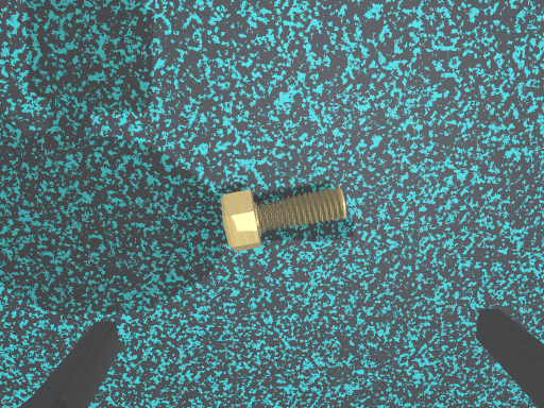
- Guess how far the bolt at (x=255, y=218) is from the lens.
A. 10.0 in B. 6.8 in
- B.
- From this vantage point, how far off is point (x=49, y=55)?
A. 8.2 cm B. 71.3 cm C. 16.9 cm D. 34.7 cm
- C.
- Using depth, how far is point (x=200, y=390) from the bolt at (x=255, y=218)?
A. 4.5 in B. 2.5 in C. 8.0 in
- A.
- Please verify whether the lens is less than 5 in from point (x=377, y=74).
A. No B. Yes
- A.
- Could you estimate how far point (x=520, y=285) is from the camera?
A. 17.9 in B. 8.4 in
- B.
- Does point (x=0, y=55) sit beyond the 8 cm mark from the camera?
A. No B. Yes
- B.
